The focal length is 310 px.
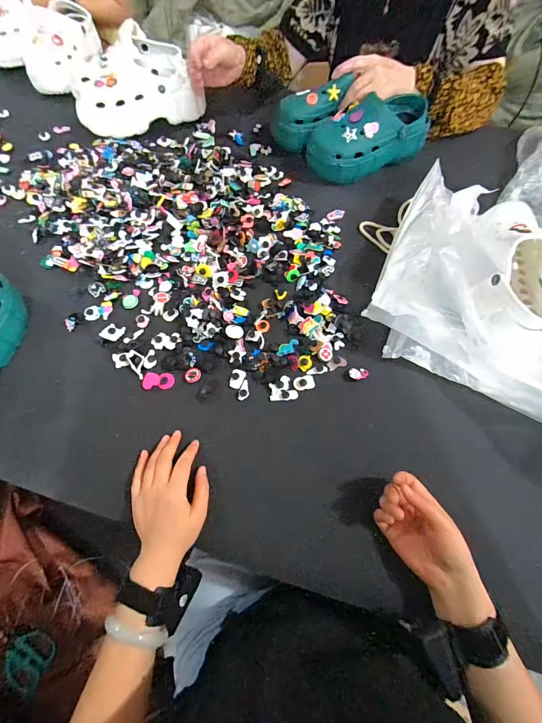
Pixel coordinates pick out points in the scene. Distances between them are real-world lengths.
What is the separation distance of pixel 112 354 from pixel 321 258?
392mm

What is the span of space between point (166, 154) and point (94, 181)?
0.161m

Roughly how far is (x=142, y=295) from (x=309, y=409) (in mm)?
346

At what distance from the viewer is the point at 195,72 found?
56.8 cm

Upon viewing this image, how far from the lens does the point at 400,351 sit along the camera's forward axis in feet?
1.595

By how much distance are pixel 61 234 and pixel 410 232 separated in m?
0.622

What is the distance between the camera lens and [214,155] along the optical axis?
66.6 centimetres

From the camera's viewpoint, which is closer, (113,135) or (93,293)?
(93,293)

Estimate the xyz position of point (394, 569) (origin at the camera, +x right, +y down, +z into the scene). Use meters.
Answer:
(0.149, 0.252, 0.377)

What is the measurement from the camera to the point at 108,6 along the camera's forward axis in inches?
34.13

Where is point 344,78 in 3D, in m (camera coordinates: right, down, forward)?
(0.144, -0.557, 0.613)

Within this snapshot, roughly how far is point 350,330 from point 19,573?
798 mm

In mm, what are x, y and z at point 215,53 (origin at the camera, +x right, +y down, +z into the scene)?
(-103, -573, 578)

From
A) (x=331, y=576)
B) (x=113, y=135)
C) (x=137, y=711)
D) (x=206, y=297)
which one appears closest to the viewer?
(x=137, y=711)

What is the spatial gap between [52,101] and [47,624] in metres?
1.153

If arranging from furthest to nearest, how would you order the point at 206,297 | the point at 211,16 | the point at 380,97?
1. the point at 211,16
2. the point at 380,97
3. the point at 206,297

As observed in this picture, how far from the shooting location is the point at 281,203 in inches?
24.40

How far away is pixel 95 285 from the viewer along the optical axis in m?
0.543

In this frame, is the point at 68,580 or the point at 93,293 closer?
the point at 93,293

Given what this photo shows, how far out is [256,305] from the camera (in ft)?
1.775

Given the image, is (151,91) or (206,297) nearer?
(206,297)

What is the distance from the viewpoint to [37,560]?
2.105 feet

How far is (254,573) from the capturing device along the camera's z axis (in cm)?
41.4
